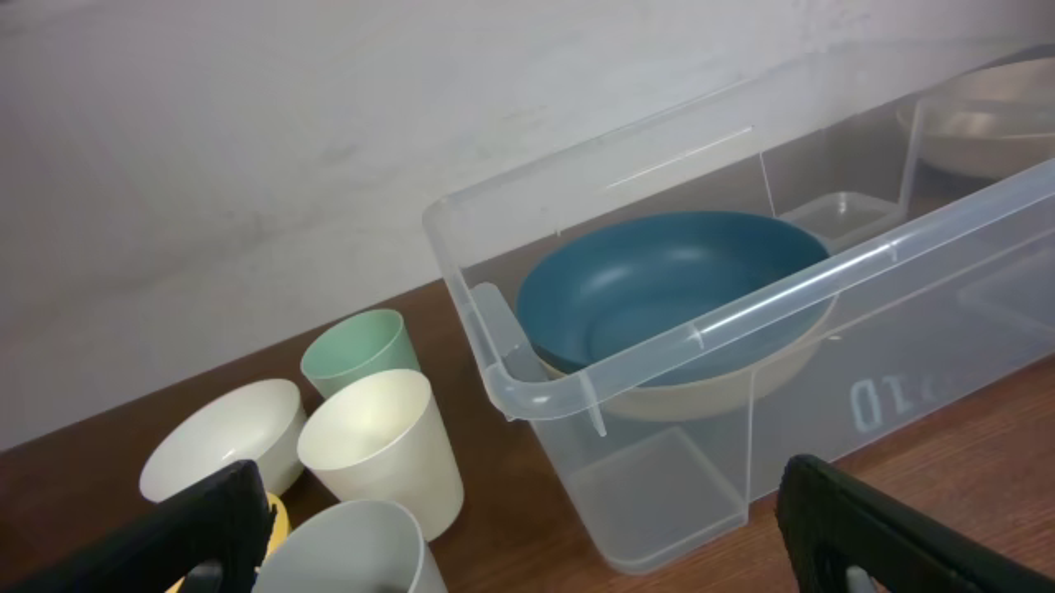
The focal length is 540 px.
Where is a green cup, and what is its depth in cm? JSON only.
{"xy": [371, 328], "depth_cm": 40.0}
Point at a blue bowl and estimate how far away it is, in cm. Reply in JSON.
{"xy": [653, 270], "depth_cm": 42.9}
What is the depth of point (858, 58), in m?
0.437
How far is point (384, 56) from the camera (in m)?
0.527
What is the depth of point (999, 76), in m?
0.340
